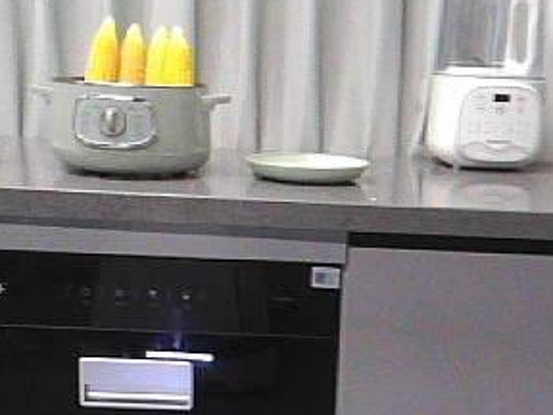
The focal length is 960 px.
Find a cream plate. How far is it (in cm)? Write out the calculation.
Position in the image: (285, 168)
Opposite edges: (252, 168), (365, 168)
Span in pixels = 365 - 252 = 113 px
Physical span: about 17.5 cm
Depth = focal length * physical span / span in pixels = 960 * 17.5 / 113 = 148.7 cm
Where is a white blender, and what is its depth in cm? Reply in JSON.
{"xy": [486, 91], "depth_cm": 169.3}
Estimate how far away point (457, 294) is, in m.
1.368
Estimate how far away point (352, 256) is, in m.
1.346
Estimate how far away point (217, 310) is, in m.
1.364
